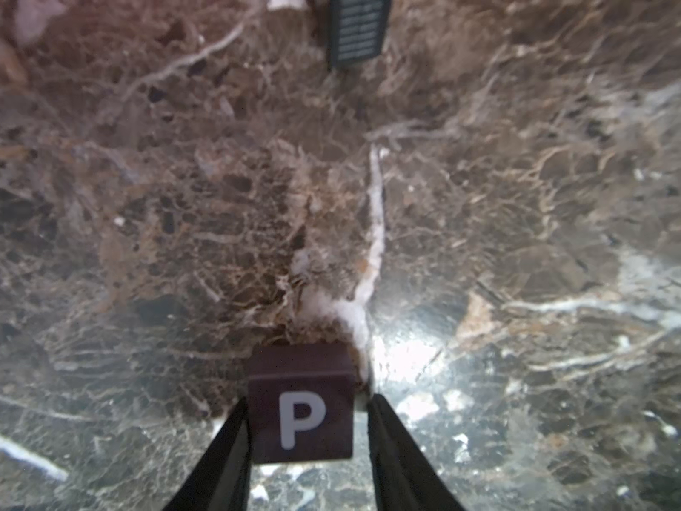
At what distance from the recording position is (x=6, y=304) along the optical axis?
73 millimetres

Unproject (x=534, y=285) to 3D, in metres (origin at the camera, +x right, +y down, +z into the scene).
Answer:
(0.061, 0.009, 0.098)

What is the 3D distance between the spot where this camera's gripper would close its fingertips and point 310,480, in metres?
0.030

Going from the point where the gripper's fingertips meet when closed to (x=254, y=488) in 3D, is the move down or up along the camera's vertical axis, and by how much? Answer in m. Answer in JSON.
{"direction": "down", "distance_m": 0.031}

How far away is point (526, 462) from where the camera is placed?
11.7 cm

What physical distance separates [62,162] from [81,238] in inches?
0.75

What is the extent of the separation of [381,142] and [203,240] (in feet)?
0.183

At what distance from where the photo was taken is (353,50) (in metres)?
0.063

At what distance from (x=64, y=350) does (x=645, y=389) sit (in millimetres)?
197

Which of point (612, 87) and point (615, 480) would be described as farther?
point (615, 480)

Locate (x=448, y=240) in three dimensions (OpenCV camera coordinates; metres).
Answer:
(0.032, -0.004, 0.089)

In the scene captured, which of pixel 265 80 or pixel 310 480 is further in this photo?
pixel 310 480

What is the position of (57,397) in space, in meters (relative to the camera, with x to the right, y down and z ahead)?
(-0.090, 0.042, 0.083)

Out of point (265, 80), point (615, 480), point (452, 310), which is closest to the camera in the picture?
point (265, 80)

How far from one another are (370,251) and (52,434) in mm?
118

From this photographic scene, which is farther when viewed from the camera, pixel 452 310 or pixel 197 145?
pixel 452 310

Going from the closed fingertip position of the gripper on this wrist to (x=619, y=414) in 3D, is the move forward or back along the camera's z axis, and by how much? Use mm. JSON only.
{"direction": "forward", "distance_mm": 22}

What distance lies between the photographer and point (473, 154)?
8.4 cm

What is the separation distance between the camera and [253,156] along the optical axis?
0.243ft

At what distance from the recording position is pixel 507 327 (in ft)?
0.329

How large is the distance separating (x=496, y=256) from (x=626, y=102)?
0.051m

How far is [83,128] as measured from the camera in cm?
6.6

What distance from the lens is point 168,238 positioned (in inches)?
2.99

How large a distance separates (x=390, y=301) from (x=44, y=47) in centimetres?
11.0

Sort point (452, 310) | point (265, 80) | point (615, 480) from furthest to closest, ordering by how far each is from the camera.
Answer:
point (615, 480), point (452, 310), point (265, 80)

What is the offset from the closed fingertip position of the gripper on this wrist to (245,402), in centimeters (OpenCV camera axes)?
(-2.0, -0.5, -0.6)

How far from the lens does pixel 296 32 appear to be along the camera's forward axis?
0.225 ft
